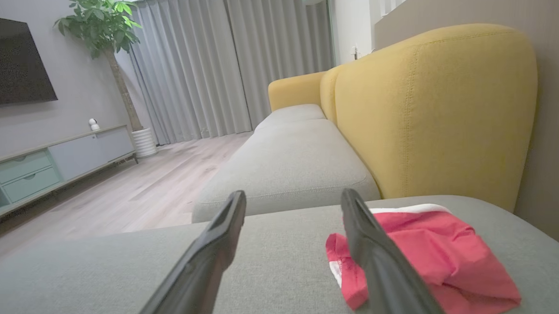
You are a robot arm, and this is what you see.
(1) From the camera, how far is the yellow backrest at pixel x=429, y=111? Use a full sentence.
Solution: The z-distance from the camera to the yellow backrest at pixel x=429, y=111 is 19.6 inches.
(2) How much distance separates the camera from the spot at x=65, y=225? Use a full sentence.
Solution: The distance between the lens and the spot at x=65, y=225 is 61.9 inches.
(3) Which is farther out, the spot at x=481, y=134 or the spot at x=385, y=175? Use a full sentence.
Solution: In terms of distance to the camera, between the spot at x=481, y=134 and the spot at x=385, y=175 the larger belongs to the spot at x=385, y=175.
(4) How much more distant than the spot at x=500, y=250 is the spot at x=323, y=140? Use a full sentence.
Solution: How much farther the spot at x=323, y=140 is than the spot at x=500, y=250 from the camera: 29.2 inches.
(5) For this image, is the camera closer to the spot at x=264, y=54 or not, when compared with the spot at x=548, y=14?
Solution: Nope
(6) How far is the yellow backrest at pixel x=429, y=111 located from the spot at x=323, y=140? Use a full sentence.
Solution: The straight-line distance between the yellow backrest at pixel x=429, y=111 and the spot at x=323, y=140 is 21.3 inches.
